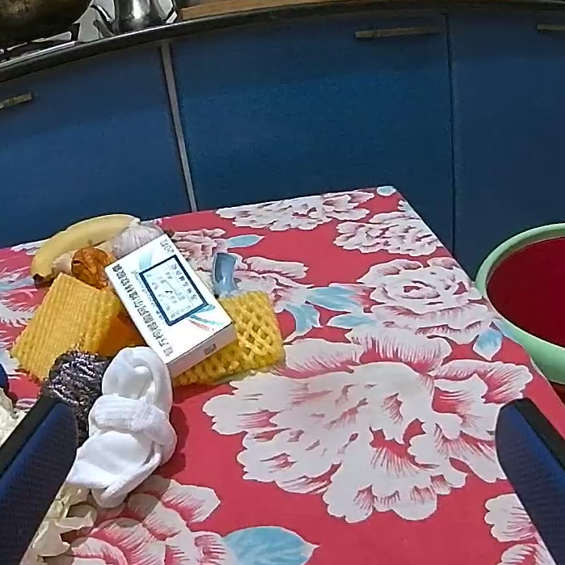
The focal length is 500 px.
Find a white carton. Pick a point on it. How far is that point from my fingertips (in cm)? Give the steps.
Where the fingertips would meet: at (295, 395), depth ≈ 12.9 cm
White carton: at (179, 319), depth ≈ 29.1 cm
Ahead = object depth - fingertip depth = 29.1 - 12.9 = 16.2 cm
Right of the fingertips ≈ -6.7 cm
Down from the fingertips ≈ 0.0 cm
Total distance = √(ahead² + right² + down²) = √(16.2² + (-6.7)² + 0.0²) = 17.5 cm
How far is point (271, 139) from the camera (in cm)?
76.0
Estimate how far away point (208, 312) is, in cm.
29.3
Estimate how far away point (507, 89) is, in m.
0.829
